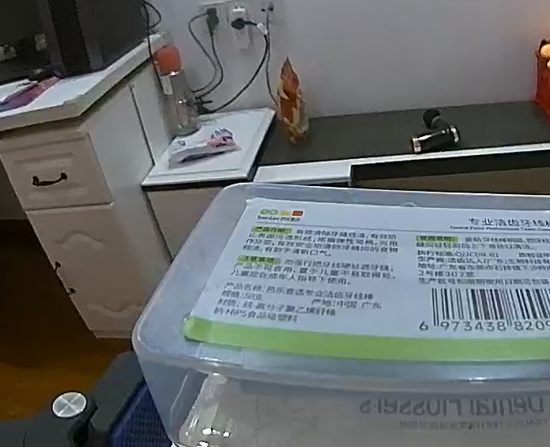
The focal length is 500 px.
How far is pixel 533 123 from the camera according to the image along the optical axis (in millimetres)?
1212

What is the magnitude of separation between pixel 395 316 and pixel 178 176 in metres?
1.227

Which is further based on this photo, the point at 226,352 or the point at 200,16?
the point at 200,16

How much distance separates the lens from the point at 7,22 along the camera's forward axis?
1.314 m

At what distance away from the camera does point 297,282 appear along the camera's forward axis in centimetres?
8.8

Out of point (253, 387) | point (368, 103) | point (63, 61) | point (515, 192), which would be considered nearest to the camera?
point (253, 387)

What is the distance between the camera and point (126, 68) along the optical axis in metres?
1.214

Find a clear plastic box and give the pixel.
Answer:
(402, 332)

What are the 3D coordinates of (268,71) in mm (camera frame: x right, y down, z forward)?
(-28, -441, 1433)

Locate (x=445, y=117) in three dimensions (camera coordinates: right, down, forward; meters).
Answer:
(0.478, -0.300, 1.339)

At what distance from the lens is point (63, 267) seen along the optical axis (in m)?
1.296

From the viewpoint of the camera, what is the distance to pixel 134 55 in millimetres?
1246

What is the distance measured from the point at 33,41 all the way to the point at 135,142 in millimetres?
571

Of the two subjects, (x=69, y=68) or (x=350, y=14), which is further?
(x=350, y=14)

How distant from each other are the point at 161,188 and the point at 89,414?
122.7 cm

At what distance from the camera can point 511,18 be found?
3.981ft

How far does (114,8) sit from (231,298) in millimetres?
1329

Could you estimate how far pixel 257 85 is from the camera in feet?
4.802
